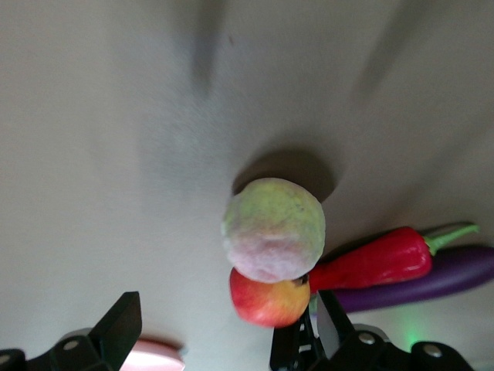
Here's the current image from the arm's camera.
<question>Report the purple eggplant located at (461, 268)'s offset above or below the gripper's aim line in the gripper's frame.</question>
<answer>Shift 3.0 centimeters down.</answer>
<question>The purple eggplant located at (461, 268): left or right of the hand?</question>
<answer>Should be right.</answer>
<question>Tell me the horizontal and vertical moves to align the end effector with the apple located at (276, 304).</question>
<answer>Approximately 3.7 centimeters right and 5.8 centimeters down.</answer>
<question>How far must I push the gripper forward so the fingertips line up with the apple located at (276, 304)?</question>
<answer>9.7 centimeters along the approach axis.</answer>
